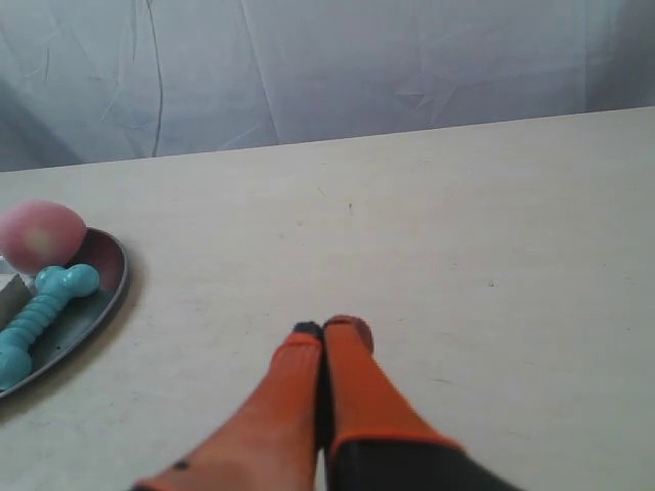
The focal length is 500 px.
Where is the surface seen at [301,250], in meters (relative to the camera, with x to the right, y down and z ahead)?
(-0.024, 0.024, 0.483)

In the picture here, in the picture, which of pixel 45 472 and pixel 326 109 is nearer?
pixel 45 472

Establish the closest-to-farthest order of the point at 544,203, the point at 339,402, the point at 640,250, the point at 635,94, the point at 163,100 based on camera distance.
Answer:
the point at 339,402, the point at 640,250, the point at 544,203, the point at 635,94, the point at 163,100

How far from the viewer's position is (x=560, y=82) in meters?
0.754

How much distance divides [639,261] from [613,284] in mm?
37

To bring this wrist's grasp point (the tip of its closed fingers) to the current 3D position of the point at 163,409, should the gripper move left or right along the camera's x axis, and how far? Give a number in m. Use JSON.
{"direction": "left", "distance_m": 0.112}

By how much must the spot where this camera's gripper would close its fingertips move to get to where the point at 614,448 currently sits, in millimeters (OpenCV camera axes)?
(161, 92, 163)

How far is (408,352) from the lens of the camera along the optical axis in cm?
36.1

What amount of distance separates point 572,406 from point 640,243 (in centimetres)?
18.0

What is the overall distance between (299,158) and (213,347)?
1.066 ft

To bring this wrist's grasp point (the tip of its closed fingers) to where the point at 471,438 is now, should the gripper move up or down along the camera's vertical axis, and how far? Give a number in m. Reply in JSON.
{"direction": "down", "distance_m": 0.094}

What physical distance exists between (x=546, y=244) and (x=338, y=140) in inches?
12.95

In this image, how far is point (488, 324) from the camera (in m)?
0.371

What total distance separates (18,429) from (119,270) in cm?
16.3

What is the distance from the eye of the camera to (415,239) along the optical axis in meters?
0.470

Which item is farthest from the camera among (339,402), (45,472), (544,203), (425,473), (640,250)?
(544,203)

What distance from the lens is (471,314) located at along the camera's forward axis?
382mm

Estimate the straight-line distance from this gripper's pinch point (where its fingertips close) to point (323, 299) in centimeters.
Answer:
30.2

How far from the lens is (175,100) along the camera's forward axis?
0.866 meters

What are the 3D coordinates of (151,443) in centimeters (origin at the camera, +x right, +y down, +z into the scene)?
(-11.3, 14.2, 33.1)

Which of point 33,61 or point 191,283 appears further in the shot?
point 33,61

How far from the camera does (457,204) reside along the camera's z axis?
50.8 centimetres

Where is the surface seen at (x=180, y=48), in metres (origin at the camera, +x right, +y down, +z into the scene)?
(-0.231, -0.281, 0.806)

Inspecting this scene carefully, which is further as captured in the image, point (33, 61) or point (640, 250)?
point (33, 61)

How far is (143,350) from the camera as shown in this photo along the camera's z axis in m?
0.405

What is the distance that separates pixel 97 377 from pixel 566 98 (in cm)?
72.7

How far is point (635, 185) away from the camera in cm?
48.6
